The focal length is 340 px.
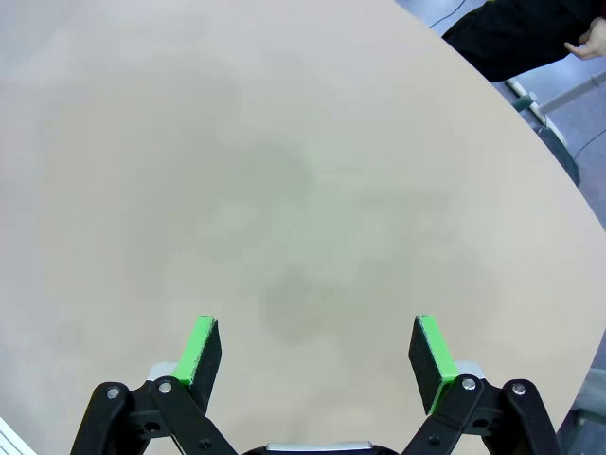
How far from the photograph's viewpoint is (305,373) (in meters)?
0.254

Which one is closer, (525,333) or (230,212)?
(230,212)

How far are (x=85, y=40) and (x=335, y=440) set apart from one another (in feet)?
1.442

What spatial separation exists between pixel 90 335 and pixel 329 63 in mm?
312

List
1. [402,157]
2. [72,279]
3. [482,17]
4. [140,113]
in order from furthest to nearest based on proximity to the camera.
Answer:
[482,17] → [402,157] → [140,113] → [72,279]

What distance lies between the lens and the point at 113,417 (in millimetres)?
76

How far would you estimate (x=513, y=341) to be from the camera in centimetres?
29.1

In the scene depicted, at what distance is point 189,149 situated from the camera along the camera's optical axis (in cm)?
25.9

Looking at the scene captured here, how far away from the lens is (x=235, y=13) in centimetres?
28.1

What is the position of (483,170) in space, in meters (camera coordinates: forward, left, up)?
(0.306, -0.178, 0.064)

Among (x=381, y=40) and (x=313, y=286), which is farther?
(x=381, y=40)

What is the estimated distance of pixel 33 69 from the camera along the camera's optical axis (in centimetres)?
24.0

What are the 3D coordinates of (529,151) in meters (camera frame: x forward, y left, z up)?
(0.324, -0.256, 0.095)

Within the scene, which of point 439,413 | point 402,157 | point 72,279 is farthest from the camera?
point 402,157

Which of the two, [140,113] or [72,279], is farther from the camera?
[140,113]

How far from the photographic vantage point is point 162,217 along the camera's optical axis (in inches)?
9.83

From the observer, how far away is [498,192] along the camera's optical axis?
307mm

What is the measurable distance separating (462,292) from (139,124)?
1.040 ft

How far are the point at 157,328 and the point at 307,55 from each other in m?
0.267

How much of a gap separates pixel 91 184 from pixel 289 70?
19.6 cm

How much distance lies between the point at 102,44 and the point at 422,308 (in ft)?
1.269

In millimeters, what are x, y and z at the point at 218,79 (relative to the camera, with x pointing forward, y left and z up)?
(270, 74, 134)

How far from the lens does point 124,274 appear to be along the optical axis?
0.239 metres
